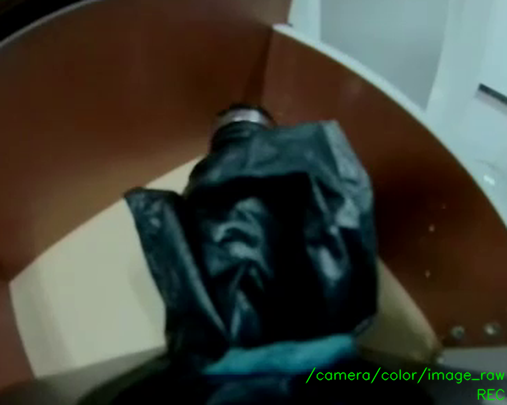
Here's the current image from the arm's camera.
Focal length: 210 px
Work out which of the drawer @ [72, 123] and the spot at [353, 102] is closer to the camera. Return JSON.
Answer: {"estimate": "drawer @ [72, 123]"}
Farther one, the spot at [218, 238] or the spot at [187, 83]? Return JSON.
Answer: {"estimate": "spot at [187, 83]"}
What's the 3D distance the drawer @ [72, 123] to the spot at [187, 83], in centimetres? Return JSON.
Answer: {"estimate_cm": 7.2}
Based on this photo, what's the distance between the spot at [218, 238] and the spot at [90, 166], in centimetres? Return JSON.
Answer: {"estimate_cm": 10.8}
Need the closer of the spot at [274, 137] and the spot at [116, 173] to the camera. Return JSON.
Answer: {"estimate": "spot at [274, 137]"}
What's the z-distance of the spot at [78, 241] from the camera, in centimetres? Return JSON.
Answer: {"estimate_cm": 12.8}
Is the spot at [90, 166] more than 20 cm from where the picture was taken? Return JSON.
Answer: {"estimate": false}
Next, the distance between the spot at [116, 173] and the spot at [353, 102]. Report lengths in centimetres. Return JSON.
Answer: {"estimate_cm": 16.1}
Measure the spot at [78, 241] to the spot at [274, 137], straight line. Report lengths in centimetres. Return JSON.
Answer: {"estimate_cm": 15.5}
